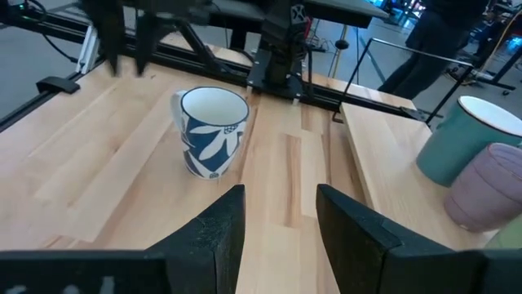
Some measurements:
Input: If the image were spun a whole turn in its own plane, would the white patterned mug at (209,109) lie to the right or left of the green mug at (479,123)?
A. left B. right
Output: A.
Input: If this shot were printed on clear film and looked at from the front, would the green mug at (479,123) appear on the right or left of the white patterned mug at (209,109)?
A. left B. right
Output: B.
